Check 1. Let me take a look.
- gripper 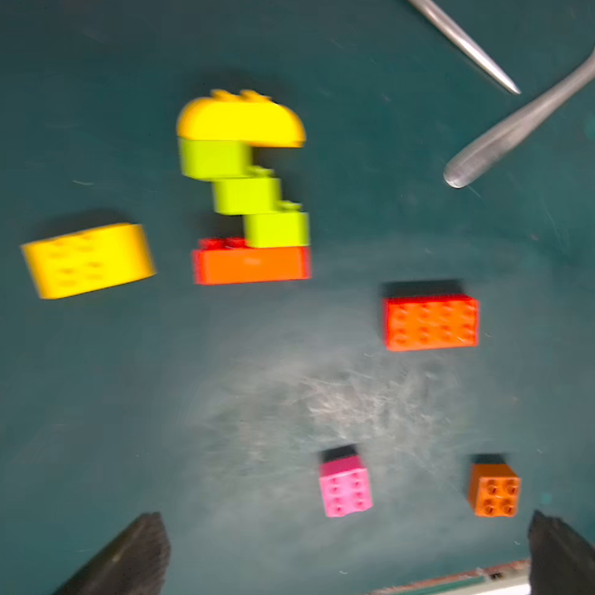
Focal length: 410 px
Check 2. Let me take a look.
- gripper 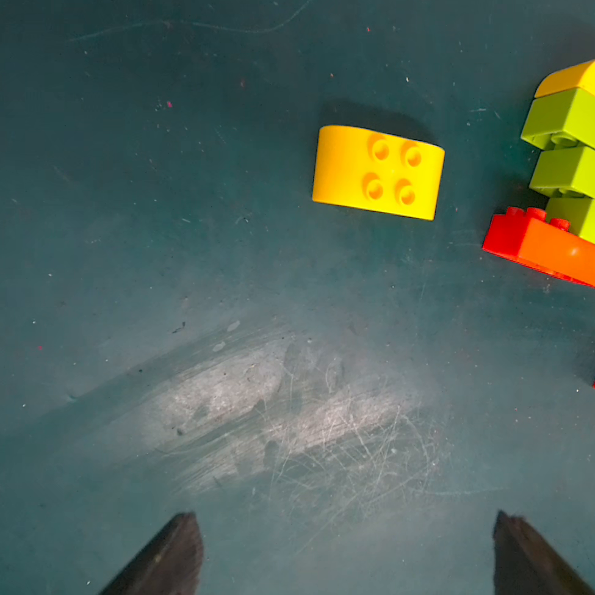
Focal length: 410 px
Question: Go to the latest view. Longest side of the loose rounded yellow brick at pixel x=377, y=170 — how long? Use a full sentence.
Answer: The overall length of the loose rounded yellow brick at pixel x=377, y=170 works out to 59 mm.

